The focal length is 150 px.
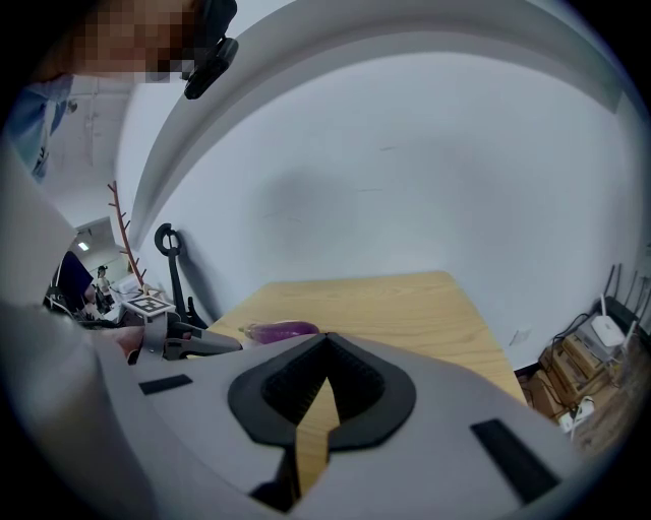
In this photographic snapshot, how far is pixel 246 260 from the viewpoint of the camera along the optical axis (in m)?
0.57

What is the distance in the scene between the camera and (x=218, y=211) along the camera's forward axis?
53.3 cm

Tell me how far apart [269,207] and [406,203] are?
397 mm

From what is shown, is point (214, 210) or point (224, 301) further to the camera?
point (224, 301)

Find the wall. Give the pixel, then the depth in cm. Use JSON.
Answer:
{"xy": [407, 183], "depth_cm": 31.9}

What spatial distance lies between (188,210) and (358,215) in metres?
0.82

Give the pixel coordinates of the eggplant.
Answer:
(281, 330)

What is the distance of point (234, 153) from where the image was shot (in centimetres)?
42.0

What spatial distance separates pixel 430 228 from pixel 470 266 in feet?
0.55

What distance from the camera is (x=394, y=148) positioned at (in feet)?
0.98

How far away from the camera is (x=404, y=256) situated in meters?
0.39

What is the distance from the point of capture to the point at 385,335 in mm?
212

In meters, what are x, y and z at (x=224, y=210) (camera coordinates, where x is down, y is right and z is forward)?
(-0.187, -0.404, 0.521)

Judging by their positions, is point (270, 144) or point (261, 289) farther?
point (261, 289)

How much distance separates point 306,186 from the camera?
0.40 meters

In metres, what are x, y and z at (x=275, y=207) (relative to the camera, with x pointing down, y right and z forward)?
(-0.158, -0.162, 0.450)

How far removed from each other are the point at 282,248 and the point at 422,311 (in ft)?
1.41

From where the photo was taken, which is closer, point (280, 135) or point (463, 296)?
point (463, 296)

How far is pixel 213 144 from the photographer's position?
42.8 centimetres
